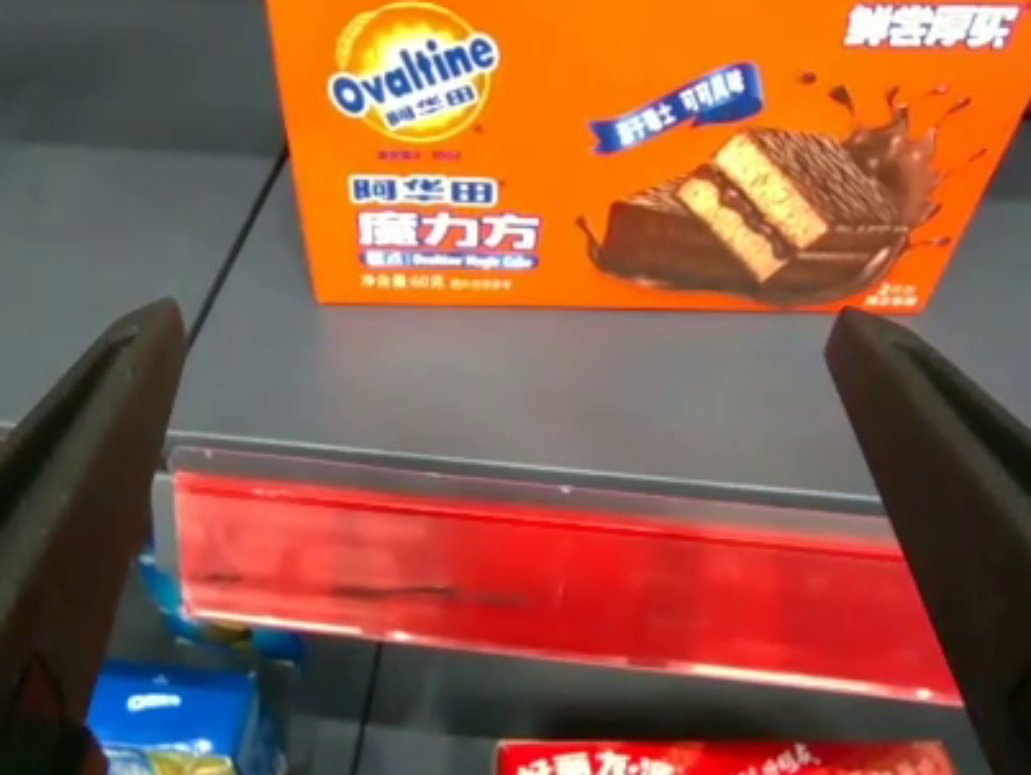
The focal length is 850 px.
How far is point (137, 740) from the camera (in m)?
0.439
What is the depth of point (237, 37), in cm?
37.0
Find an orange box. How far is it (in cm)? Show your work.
Location: (647, 101)
Opposite edges: (283, 103), (1024, 103)
Size in pixels = 1024 - 283 = 741 px
True size ≈ 17.4 cm
Distance from the camera = focal length * true size / size in pixels = 850 * 17.4 / 741 = 20.0 cm
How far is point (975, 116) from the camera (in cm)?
19.7
